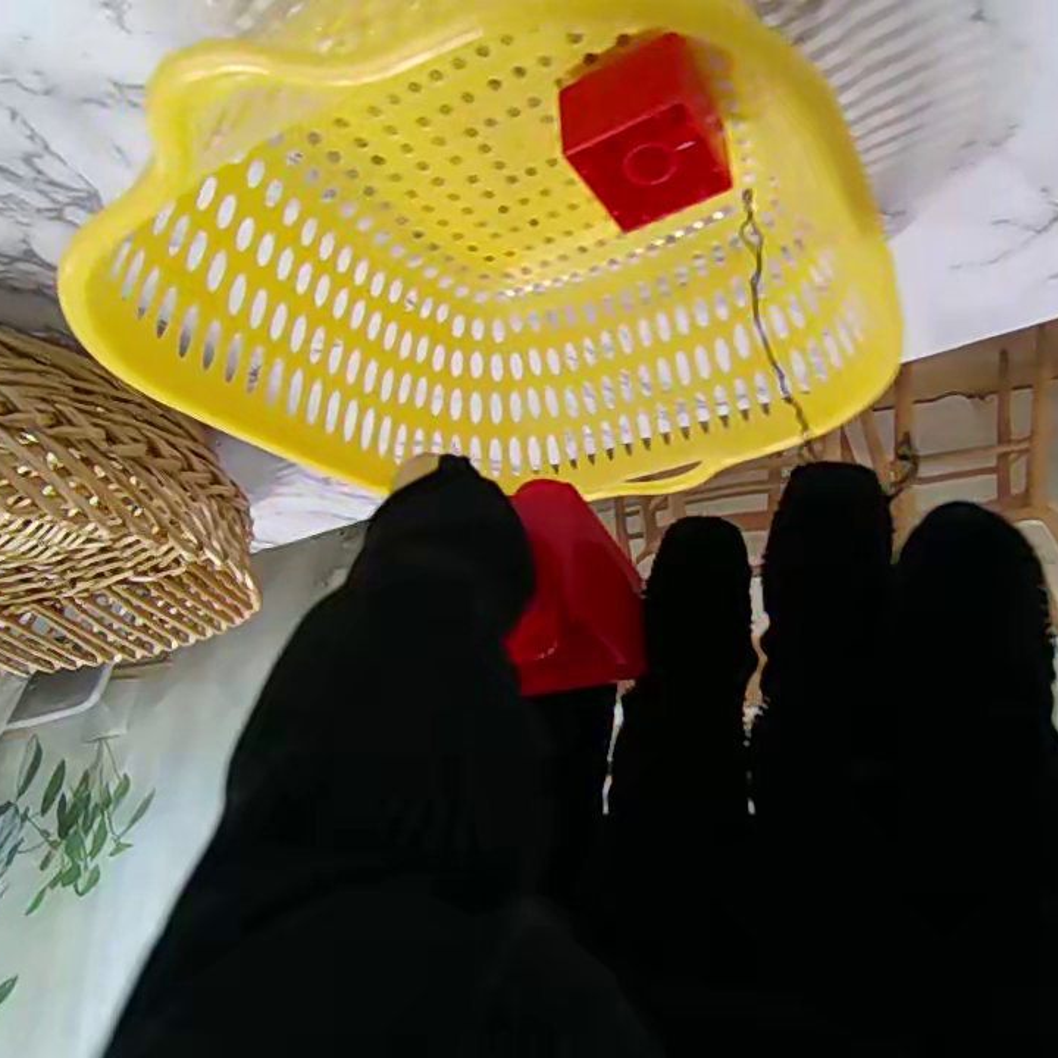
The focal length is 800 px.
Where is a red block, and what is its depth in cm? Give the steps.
Position in the image: (639, 119)
Edges: (572, 164), (713, 104)
Span in the image = sqrt((713 - 572)^2 + (164 - 104)^2) = 153 px
True span ≈ 3.6 cm
Depth = focal length * true span / span in the image = 800 * 3.6 / 153 = 18.8 cm
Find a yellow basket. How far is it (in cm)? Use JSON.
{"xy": [359, 281], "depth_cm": 23.3}
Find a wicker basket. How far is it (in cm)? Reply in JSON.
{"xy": [33, 472], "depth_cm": 25.0}
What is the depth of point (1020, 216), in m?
0.26
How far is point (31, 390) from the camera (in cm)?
25.8
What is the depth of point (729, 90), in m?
0.20
